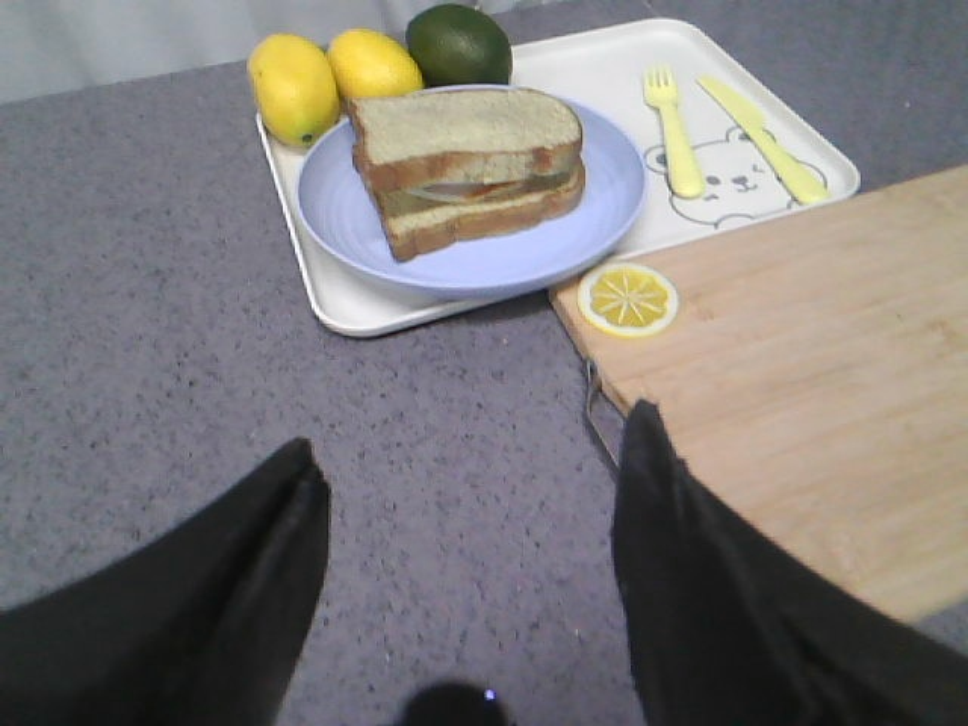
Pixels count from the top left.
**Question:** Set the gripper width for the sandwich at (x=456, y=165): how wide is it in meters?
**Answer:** 0.134

